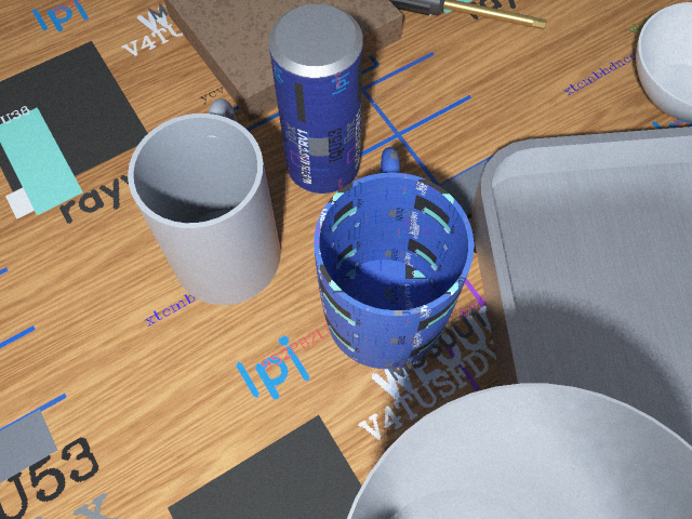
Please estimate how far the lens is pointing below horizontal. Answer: 65 deg.
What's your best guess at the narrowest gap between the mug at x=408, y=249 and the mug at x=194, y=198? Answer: 3.6 cm.
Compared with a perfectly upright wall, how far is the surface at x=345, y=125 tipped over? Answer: 0 deg.
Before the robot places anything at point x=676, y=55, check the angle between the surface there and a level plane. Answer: 50 deg.
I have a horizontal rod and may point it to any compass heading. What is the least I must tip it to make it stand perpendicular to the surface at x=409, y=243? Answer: 3 deg.
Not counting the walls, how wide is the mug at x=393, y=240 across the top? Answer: 7.8 cm.
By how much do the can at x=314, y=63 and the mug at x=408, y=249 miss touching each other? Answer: 2.6 cm.
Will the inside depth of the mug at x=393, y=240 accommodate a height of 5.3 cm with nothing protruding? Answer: Yes.
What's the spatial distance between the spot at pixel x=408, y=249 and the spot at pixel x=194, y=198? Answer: 14.5 cm.
